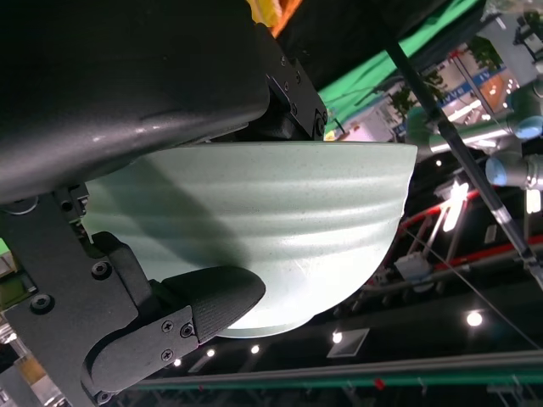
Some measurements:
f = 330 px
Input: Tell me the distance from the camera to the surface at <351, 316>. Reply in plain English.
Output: The scene depth at the surface at <351, 316> is 4.44 m.
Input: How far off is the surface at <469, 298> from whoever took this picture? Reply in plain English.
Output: In camera coordinates, the surface at <469, 298> has a depth of 3.36 m.
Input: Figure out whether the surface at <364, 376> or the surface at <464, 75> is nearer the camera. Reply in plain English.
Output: When the surface at <464, 75> and the surface at <364, 376> are compared by distance to the camera, the closer is the surface at <364, 376>.
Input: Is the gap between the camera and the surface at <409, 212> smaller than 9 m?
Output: yes
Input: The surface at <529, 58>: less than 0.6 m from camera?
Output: no
